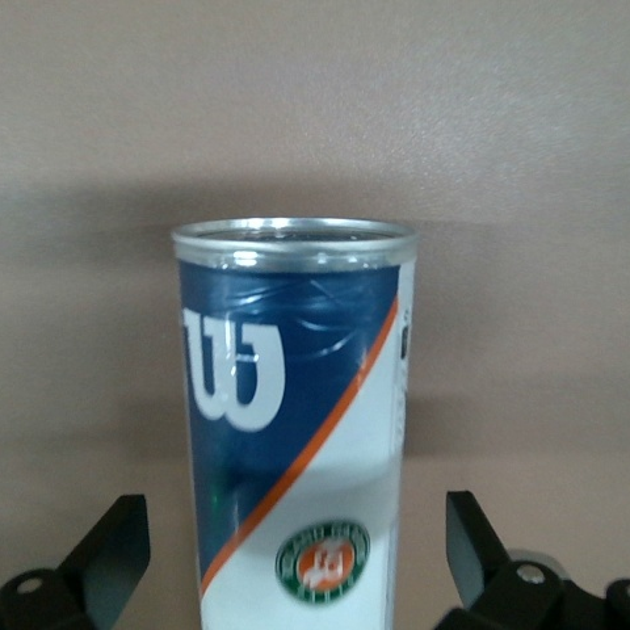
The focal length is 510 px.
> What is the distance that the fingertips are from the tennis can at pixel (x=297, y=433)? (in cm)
Approximately 5.1 cm.
